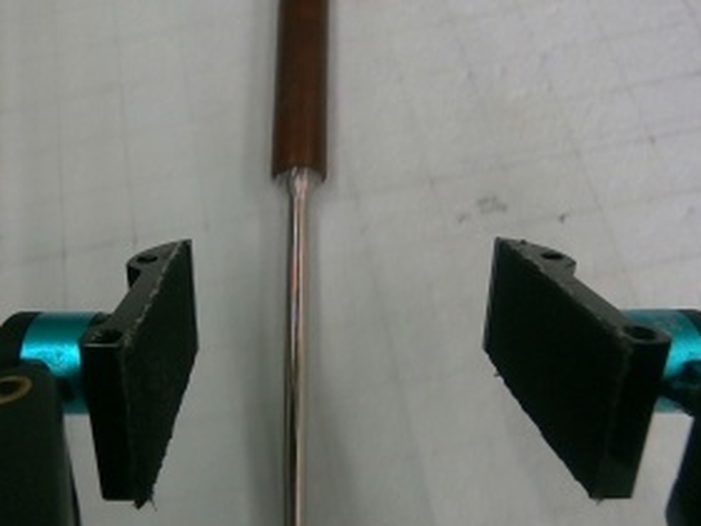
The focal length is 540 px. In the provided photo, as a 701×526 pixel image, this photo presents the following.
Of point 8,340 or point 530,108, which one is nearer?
point 8,340

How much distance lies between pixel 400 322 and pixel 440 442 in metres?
0.034

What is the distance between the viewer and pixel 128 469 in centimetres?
6.8

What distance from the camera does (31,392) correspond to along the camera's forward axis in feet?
0.200

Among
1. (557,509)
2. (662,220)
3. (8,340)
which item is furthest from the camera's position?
(662,220)

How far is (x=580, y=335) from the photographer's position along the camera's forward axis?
0.259 feet

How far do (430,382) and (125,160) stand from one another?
0.393 feet

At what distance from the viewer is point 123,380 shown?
0.065 metres

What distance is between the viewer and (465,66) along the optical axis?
0.188 metres

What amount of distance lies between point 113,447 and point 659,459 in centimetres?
14.1

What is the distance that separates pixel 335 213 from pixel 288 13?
0.239 ft

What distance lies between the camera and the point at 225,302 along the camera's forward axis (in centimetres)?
16.0

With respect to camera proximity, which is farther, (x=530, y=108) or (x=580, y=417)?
(x=530, y=108)

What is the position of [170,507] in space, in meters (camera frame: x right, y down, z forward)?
(-0.049, 0.067, 0.143)

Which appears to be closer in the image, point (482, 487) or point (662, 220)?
point (482, 487)

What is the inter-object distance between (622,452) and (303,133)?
4.85 inches

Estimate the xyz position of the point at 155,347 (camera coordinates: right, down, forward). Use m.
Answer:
(-0.029, 0.012, 0.077)

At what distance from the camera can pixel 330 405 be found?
0.153m

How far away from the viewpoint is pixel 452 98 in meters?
0.184

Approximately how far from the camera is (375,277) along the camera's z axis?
0.164 m

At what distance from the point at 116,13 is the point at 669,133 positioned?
0.194m

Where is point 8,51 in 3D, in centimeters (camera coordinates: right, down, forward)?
(-12.7, -7.9, 18.7)

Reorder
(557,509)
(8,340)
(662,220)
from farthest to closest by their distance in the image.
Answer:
(662,220) > (557,509) > (8,340)
